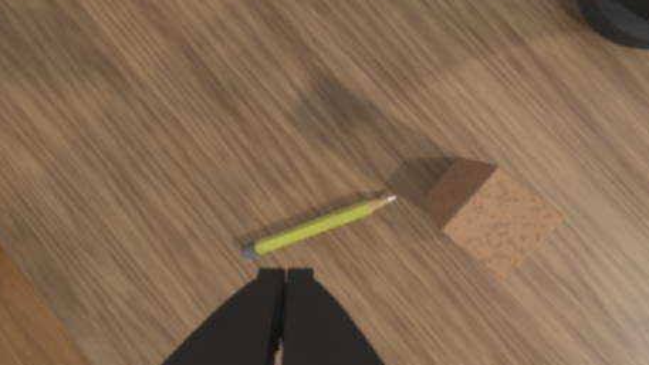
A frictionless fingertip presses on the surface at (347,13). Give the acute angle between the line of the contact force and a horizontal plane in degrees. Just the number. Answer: 90
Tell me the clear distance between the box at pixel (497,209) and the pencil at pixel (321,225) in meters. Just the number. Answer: 0.018
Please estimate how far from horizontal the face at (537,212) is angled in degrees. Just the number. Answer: 0
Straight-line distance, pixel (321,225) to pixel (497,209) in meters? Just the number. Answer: 0.128
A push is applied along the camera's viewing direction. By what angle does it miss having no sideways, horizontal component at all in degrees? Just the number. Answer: 11
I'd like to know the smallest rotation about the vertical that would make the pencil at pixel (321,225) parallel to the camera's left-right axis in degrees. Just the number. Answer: 22
